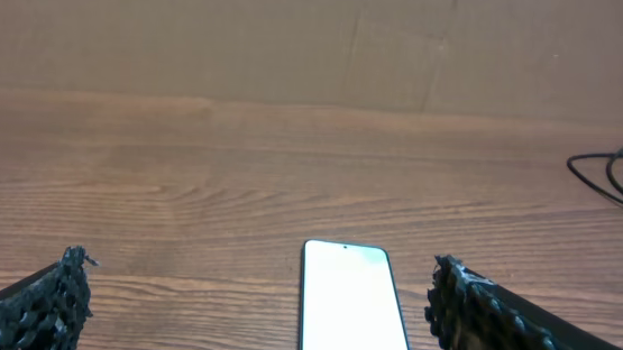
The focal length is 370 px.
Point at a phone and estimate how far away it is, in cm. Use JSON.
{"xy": [351, 318], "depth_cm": 26.9}
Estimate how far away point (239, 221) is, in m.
0.360
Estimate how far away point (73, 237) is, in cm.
32.6
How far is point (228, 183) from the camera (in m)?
0.415
